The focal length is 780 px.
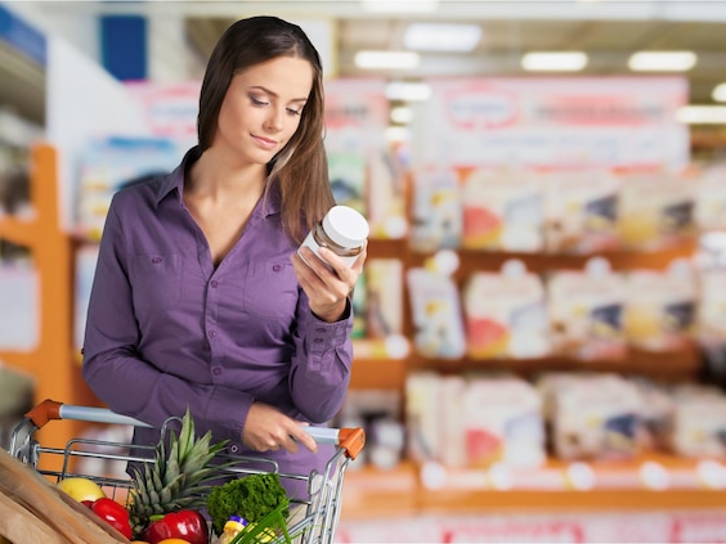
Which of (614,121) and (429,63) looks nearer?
(614,121)

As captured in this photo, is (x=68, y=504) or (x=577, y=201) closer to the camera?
(x=68, y=504)

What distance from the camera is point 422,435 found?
3.02 metres

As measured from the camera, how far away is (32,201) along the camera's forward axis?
2.92 metres

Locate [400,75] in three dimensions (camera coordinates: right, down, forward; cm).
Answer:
(22, -112, 442)

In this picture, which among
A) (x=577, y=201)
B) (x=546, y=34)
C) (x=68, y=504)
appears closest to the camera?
(x=68, y=504)

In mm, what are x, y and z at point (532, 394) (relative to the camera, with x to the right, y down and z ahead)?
(654, 472, 2993)

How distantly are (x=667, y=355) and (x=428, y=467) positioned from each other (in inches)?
46.5

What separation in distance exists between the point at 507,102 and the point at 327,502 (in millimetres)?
2359

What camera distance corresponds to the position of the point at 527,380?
10.8 feet

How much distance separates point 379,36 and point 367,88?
126cm

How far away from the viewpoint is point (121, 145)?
2.88 m

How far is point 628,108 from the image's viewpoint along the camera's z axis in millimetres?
3115

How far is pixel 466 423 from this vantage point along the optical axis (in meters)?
2.96

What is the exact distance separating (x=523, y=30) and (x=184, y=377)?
16.0 ft

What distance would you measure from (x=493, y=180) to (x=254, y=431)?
1906mm

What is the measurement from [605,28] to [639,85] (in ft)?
7.71

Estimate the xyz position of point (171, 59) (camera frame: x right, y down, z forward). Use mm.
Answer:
(-908, -1010, 3709)

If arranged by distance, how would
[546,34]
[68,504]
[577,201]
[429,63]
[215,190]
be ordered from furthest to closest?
[546,34]
[429,63]
[577,201]
[215,190]
[68,504]

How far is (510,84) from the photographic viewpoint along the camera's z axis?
10.3 ft

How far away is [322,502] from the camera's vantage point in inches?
42.9

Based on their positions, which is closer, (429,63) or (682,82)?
(682,82)

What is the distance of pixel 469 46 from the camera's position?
4834mm
